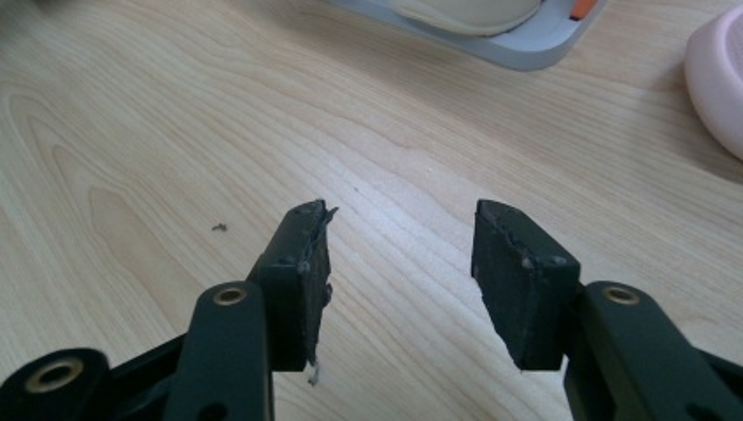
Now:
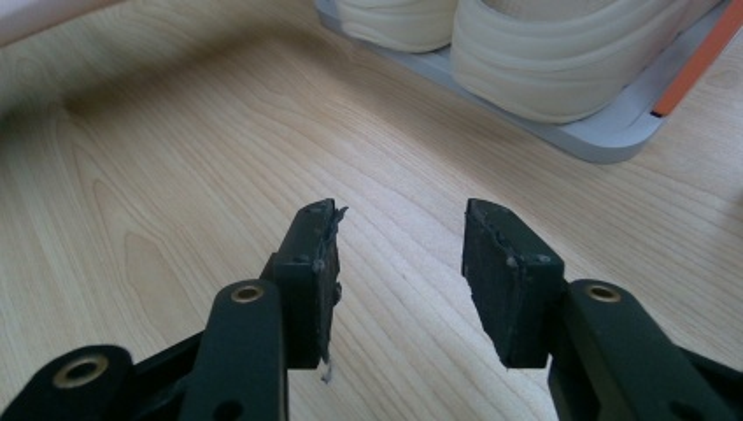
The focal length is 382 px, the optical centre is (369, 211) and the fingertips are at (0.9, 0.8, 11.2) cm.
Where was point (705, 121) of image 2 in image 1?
[620, 24]
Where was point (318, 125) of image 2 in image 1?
[269, 70]
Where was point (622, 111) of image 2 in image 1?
[545, 20]
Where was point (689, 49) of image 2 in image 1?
out of view
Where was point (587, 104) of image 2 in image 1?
[516, 11]
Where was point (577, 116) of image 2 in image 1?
[505, 26]
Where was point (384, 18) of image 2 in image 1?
out of view
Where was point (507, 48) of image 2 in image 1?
out of view
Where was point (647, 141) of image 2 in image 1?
[569, 43]
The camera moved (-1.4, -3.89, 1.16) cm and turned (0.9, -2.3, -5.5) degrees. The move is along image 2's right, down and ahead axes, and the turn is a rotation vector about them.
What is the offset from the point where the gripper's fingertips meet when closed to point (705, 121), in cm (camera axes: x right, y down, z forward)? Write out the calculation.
Same point in image 1: (620, 24)
Lens distortion: small
Corrected for the turn = (620, 24) rotated by (-0.9, 2.3, 5.5) degrees = (658, 52)
Disparity in y = 52 − 121 = -69 px
Pixels from centre = 52 − 211 = -159 px
Depth = (focal length × move down − pixels from centre × move ahead) ÷ disparity = (382 × (-3.89) − (-159) × 1.16) ÷ (-69) = (-1485.98 − (-184.44)) ÷ (-69) = -1301.54 ÷ (-69) = 18.9 cm
Right of the camera ≈ 16.8 cm
Down from the camera ≈ -4.5 cm
From the fingertips = (right, down, depth) − fingertips = (16.8, -4.5, 18.9) − (0.9, 0.8, 11.2) = (15.9, -5.3, 7.7) cm
Between the fingers? no
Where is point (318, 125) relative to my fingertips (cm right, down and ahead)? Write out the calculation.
Same point in image 1: (269, 70)
Lens distortion: small
Corrected for the turn = (269, 70) rotated by (-0.9, 2.3, 5.5) degrees = (299, 70)
Disparity in y = 70 − 125 = -55 px
Pixels from centre = 70 − 211 = -141 px
Depth = (focal length × move down − pixels from centre × move ahead) ÷ disparity = (382 × (-3.89) − (-141) × 1.16) ÷ (-55) = (-1485.98 − (-163.56)) ÷ (-55) = -1322.42 ÷ (-55) = 24.0 cm
Right of the camera = (x − centre x) × depth ÷ focal length = (318 − 369) × 24.0 ÷ 382 = -3.2 cm
Down from the camera = (y − centre y) × depth ÷ focal length = (125 − 211) × 24.0 ÷ 382 = -5.4 cm
From the fingertips = (right, down, depth) − fingertips = (-3.2, -5.4, 24.0) − (0.9, 0.8, 11.2) = (-4.1, -6.2, 12.8) cm
Between the fingers? no
